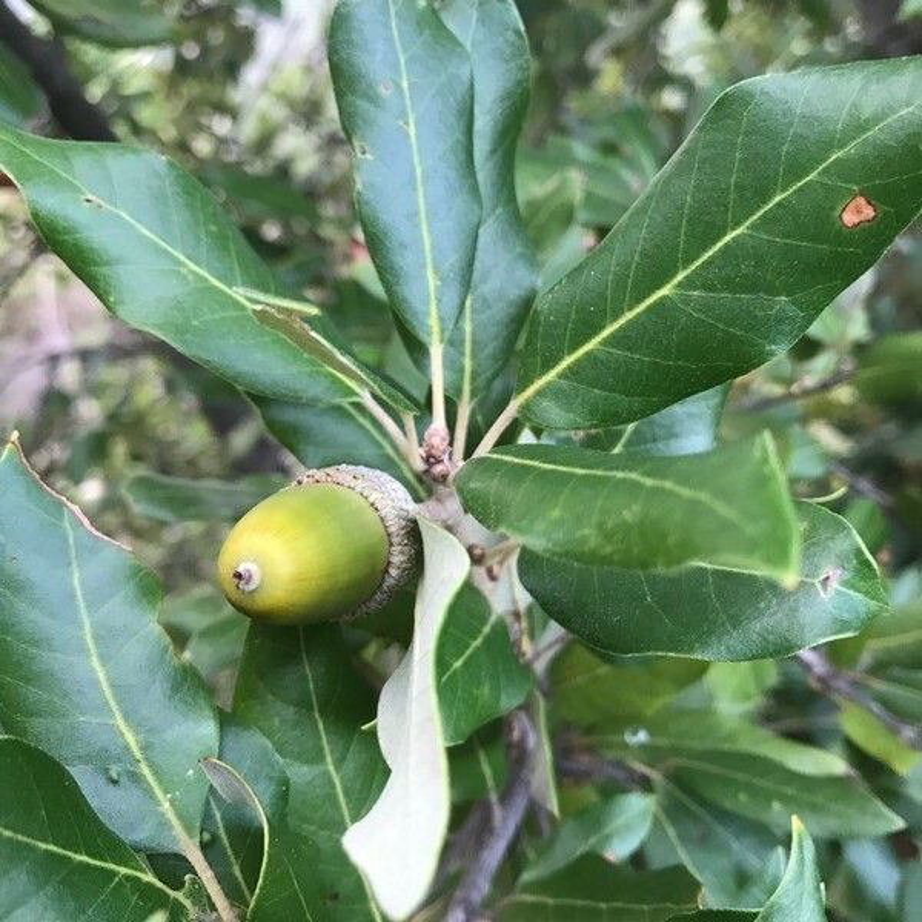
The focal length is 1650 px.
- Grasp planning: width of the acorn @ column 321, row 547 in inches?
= 0.6
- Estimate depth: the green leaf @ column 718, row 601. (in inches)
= 6.6
